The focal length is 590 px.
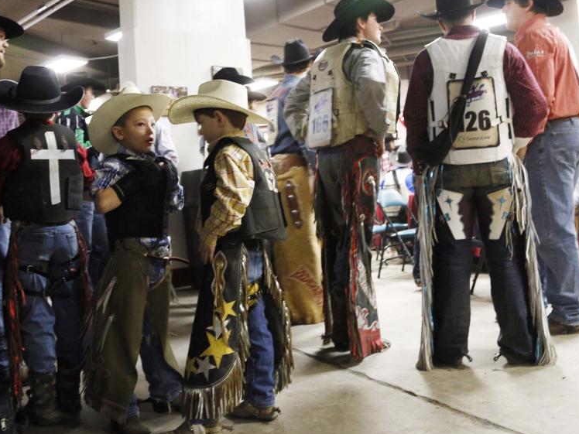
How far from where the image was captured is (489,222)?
109 inches

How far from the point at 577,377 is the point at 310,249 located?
1.76 meters

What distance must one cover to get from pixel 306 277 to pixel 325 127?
119cm

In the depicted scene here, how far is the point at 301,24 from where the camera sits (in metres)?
9.42

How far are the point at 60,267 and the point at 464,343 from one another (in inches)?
72.0

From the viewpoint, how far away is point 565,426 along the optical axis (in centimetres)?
207

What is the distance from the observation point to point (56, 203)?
2321mm

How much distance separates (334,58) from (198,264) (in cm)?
267

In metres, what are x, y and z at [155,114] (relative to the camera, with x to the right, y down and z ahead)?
(-0.57, -0.44, 2.49)

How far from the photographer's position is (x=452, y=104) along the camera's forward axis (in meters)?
2.74

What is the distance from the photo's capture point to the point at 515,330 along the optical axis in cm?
278

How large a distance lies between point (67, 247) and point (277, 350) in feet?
3.11

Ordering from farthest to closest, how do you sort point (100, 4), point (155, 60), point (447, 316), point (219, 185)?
point (100, 4), point (155, 60), point (447, 316), point (219, 185)

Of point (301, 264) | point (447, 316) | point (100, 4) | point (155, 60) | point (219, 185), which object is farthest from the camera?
point (100, 4)

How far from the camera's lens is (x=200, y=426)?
6.85 feet

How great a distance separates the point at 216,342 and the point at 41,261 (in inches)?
31.1

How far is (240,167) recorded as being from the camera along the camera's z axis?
7.06ft

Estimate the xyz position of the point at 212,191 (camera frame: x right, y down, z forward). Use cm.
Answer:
(-29, -9, 220)

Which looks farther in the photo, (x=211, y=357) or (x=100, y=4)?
(x=100, y=4)

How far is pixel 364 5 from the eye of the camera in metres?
3.10

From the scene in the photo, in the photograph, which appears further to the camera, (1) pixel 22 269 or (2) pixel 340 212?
(2) pixel 340 212

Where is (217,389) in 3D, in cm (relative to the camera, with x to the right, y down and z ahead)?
(-26, 61, 211)
